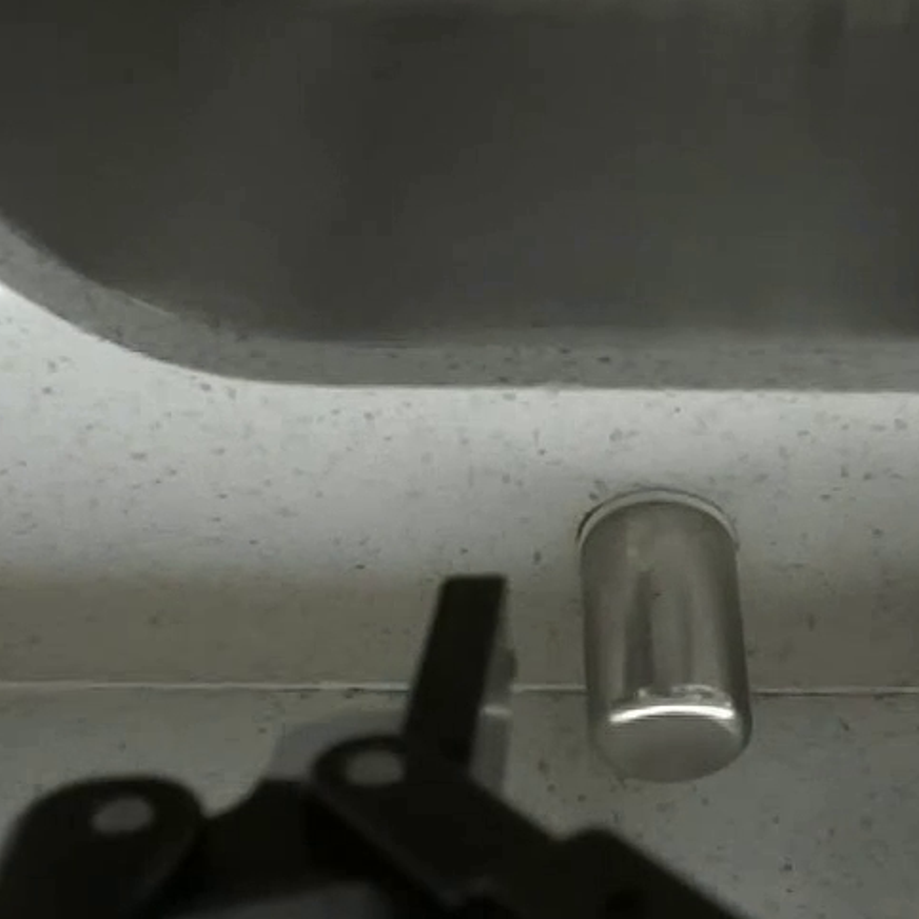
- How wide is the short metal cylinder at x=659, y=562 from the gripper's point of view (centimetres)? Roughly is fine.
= 4
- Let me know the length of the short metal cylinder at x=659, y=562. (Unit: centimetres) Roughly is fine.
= 8
